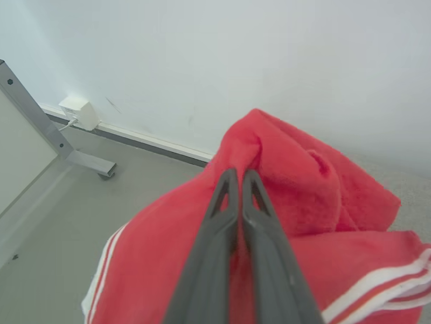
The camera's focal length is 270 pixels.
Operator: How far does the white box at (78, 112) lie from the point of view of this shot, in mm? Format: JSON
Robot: {"value_mm": 828}
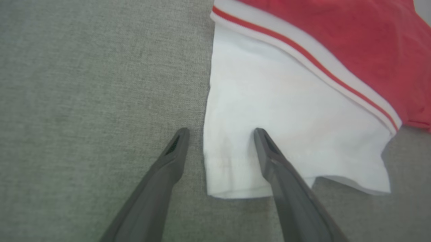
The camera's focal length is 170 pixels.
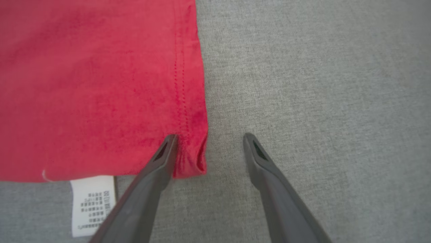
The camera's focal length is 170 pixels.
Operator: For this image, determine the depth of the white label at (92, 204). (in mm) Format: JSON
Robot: {"value_mm": 87}
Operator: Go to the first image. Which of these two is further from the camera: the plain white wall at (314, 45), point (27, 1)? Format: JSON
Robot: {"value": "point (27, 1)"}
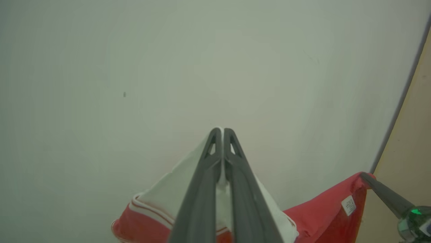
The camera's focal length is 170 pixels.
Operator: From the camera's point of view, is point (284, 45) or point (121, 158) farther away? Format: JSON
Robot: {"value": "point (284, 45)"}
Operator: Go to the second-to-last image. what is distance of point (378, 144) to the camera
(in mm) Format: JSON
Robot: {"value_mm": 98}
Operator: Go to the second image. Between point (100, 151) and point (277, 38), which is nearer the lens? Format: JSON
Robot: {"value": "point (100, 151)"}
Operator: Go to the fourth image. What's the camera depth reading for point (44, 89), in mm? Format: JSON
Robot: {"value_mm": 218}
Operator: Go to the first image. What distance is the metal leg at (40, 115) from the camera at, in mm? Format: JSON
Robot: {"value_mm": 717}
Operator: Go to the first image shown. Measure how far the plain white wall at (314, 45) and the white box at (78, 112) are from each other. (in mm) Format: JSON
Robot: {"value_mm": 721}
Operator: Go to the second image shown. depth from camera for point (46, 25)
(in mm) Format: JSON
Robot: {"value_mm": 103}
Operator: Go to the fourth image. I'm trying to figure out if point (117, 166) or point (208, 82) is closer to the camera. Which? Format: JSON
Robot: {"value": "point (117, 166)"}
